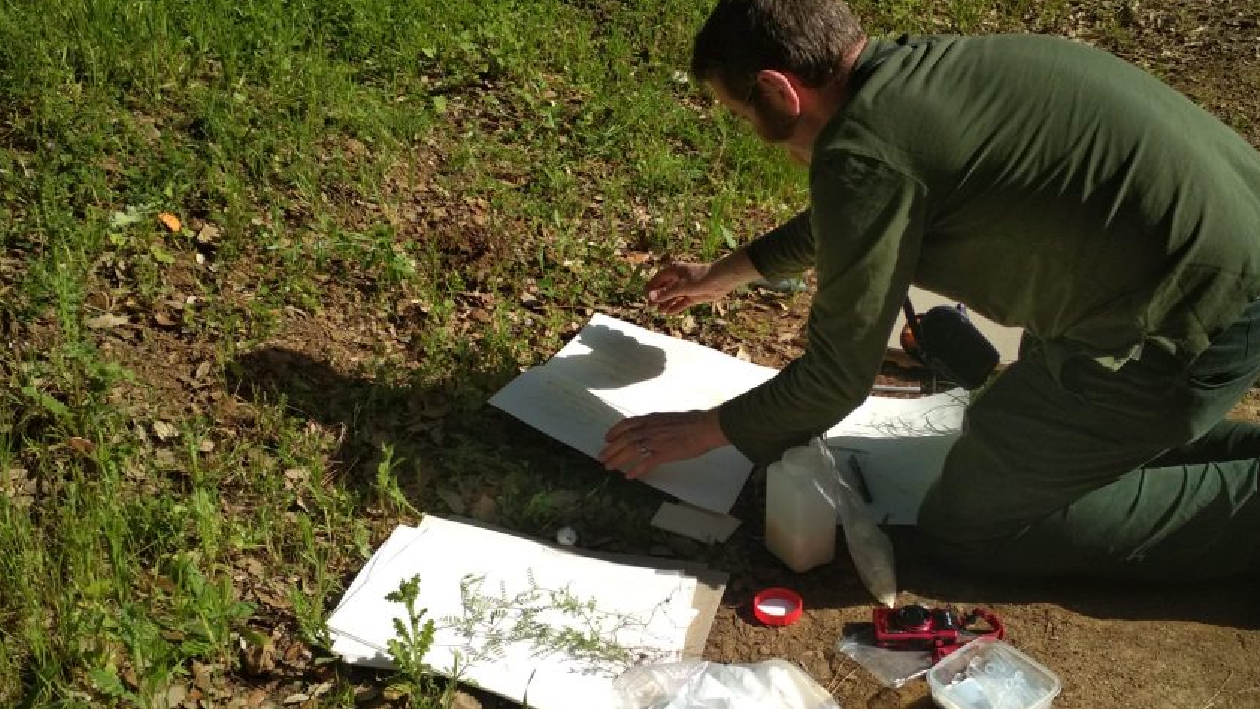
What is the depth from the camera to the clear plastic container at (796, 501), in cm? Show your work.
Edge pixels: (801, 446), (800, 573)
Real span across the line of sight ~ 30.2 cm
Span in pixels = sqrt((801 - 800)**2 + (573 - 446)**2) = 127 px
Focal length ~ 1260 px
Depth = focal length * real span / span in pixels = 1260 * 30.2 / 127 = 299.6 cm
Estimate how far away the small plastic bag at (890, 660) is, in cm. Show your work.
Edge pixels: (839, 639), (923, 676)
Real span across the line of sight ~ 20.6 cm
Span in pixels = sqrt((923 - 839)**2 + (676 - 639)**2) = 92 px
Depth = focal length * real span / span in pixels = 1260 * 20.6 / 92 = 282.1 cm
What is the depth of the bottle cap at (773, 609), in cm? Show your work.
Edge pixels: (751, 606), (802, 606)
Real span across the line of sight ~ 12.2 cm
Span in pixels = 802 - 751 = 51 px
Depth = focal length * real span / span in pixels = 1260 * 12.2 / 51 = 301.4 cm
